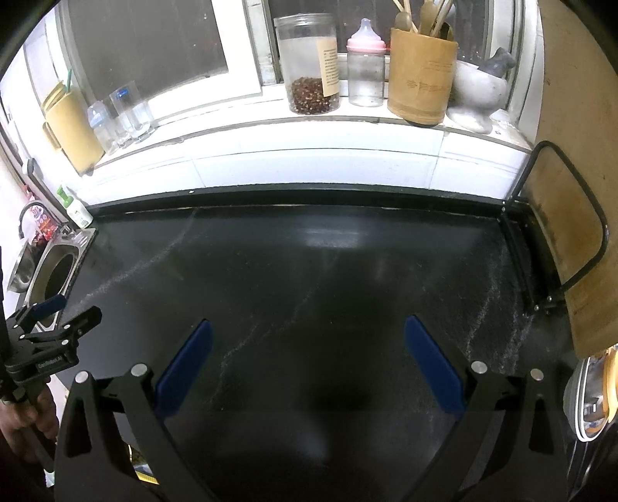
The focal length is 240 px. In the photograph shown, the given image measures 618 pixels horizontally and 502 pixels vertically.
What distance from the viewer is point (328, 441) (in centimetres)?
23.0

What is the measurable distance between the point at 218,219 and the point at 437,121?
0.436 metres

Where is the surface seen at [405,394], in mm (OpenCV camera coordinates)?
(123, 184, 254)

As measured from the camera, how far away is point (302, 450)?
0.738ft

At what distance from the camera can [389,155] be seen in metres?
0.352

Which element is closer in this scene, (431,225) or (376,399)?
(376,399)

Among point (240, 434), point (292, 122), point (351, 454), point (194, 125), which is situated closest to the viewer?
point (351, 454)

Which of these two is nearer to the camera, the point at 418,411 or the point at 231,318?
the point at 418,411

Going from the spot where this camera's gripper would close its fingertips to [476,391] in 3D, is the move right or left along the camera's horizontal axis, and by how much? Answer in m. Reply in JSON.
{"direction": "right", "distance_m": 0.052}

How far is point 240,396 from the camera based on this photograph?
0.271 m

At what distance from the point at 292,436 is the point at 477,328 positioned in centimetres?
30.7

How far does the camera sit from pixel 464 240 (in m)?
0.373

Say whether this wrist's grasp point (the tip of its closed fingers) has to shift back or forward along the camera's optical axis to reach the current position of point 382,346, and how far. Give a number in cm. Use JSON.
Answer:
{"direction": "forward", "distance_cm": 16.5}

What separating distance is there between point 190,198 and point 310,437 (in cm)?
49.9

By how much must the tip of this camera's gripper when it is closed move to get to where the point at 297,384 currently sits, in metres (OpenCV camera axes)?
(-0.019, 0.134, 0.148)

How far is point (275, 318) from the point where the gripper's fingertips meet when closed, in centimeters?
21.7

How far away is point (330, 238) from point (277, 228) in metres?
0.098

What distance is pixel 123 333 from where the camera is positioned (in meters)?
0.326

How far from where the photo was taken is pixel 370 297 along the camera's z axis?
336mm

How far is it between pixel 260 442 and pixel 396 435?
0.177 meters

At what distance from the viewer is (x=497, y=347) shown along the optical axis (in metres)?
0.261

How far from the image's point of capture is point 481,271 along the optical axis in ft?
1.101

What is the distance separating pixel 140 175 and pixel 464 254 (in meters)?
0.697

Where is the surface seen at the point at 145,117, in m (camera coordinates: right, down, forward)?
(-0.378, -0.311, 0.377)

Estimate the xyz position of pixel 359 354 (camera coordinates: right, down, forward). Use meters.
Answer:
(0.065, 0.134, 0.292)

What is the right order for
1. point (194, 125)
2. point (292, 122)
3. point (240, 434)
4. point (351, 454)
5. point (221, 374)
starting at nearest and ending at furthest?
1. point (351, 454)
2. point (240, 434)
3. point (221, 374)
4. point (292, 122)
5. point (194, 125)
